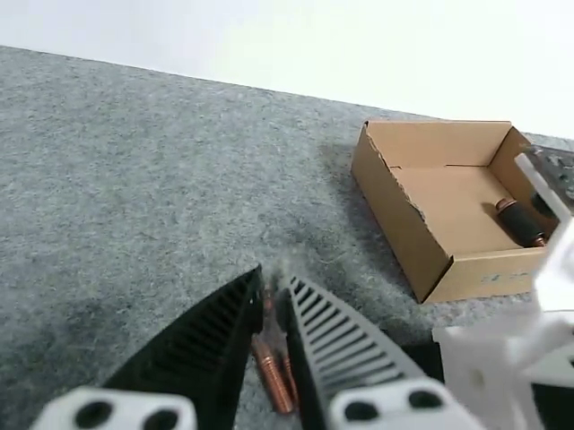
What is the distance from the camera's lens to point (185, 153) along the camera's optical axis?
35.8 centimetres

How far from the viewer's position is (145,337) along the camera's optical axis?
0.235 meters

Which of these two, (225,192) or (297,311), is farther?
(225,192)

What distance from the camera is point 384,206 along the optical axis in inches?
12.36

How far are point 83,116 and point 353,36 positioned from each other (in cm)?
27.3

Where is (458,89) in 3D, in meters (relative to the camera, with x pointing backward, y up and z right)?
(-0.448, 0.139, 0.188)

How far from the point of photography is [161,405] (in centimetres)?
7.4

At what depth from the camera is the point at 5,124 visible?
35.4 cm

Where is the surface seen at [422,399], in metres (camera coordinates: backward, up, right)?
(-0.079, -0.036, 0.026)

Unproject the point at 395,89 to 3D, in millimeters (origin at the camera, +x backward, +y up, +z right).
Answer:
(-451, 140, 119)

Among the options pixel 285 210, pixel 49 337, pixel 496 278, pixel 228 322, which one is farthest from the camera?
pixel 285 210

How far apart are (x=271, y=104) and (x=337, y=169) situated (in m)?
0.119

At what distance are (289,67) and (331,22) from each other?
0.063 m

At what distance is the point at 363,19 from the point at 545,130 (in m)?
0.256

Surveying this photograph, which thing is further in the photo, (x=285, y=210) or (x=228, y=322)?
(x=285, y=210)

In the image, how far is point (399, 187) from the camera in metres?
0.288

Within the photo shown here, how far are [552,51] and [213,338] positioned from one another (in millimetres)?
468

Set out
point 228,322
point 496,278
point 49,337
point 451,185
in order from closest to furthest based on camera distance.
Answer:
point 228,322
point 49,337
point 496,278
point 451,185

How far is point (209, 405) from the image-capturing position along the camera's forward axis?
0.079 metres

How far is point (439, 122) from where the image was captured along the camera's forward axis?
350mm

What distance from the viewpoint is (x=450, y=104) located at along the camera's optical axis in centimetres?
46.0

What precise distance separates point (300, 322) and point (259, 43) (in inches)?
14.93

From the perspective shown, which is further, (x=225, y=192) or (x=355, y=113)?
(x=355, y=113)
